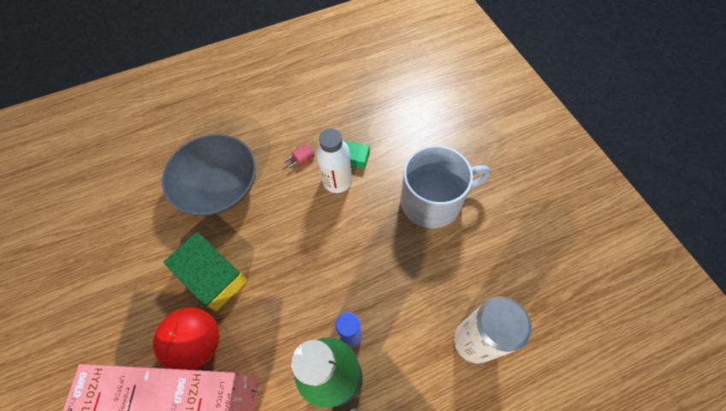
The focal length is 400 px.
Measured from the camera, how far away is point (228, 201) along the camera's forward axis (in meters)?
0.602

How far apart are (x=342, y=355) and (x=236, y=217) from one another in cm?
32.0

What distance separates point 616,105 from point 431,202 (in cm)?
138.4

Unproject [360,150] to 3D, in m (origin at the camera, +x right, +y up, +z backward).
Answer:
(-0.003, 0.086, -0.619)

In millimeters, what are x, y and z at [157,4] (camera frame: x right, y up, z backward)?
(-952, 929, -1844)

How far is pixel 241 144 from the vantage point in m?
0.605

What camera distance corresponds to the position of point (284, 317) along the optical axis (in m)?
0.528

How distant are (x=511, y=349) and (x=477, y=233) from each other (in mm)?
218

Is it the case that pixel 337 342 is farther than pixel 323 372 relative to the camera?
Yes

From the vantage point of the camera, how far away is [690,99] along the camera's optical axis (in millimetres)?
1517

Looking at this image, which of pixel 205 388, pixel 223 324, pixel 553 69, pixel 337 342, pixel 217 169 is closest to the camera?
pixel 337 342

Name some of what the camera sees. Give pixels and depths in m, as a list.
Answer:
- bowl (209, 175): 0.624 m
- mug (437, 184): 0.606 m
- bottle (319, 369): 0.283 m
- cylinder (349, 329): 0.442 m

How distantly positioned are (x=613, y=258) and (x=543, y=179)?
145mm

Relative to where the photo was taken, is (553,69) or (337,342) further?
(553,69)

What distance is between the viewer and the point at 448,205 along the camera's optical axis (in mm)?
513

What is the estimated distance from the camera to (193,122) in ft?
2.221

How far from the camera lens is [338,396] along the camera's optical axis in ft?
1.134

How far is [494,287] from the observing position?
538 millimetres
